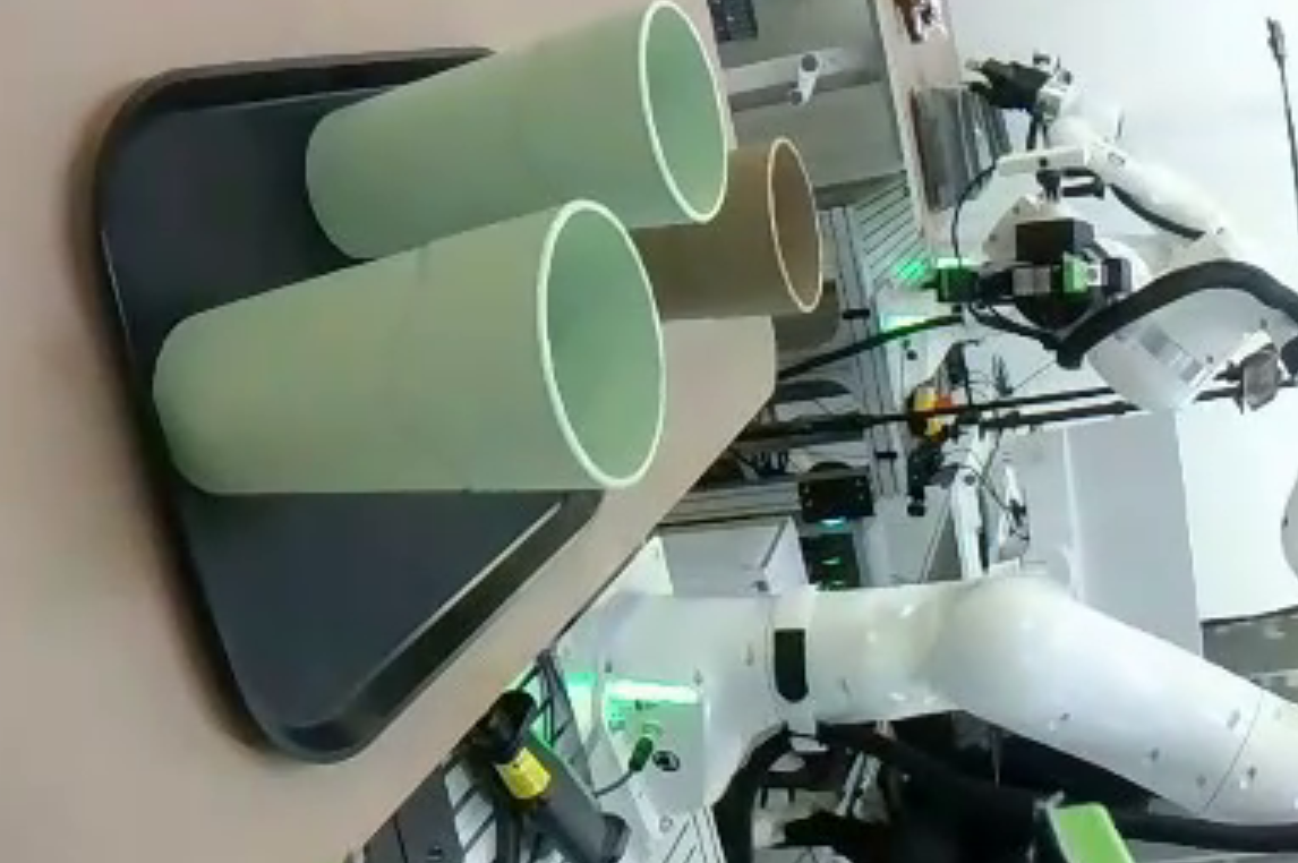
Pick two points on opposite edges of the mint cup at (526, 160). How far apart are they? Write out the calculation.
True size ≈ 17.3 cm
Edge pixels: (322, 227), (723, 96)
Size in pixels = sqrt((723 - 322)^2 + (227 - 96)^2) = 422 px
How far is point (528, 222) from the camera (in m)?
0.346
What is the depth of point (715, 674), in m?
0.954
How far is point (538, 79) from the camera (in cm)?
43.5
